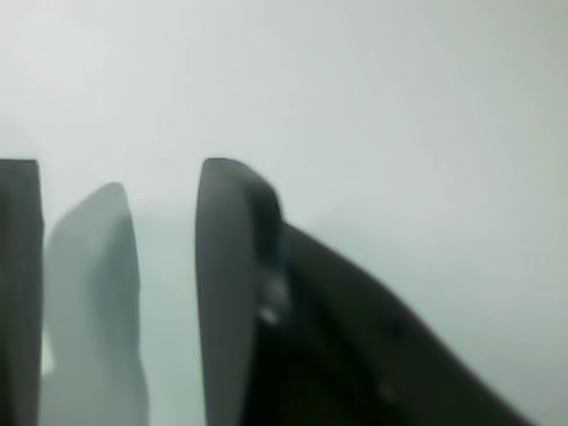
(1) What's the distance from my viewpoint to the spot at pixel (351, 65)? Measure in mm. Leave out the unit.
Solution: 159
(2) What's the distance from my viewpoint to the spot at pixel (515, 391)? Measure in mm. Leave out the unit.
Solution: 188
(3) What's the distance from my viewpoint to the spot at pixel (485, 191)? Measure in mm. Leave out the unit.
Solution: 176
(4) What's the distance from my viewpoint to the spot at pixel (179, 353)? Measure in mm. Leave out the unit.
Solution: 152
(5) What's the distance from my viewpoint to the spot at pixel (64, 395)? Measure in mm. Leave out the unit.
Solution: 143
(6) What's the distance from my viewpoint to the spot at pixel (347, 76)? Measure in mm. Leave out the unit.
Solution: 159
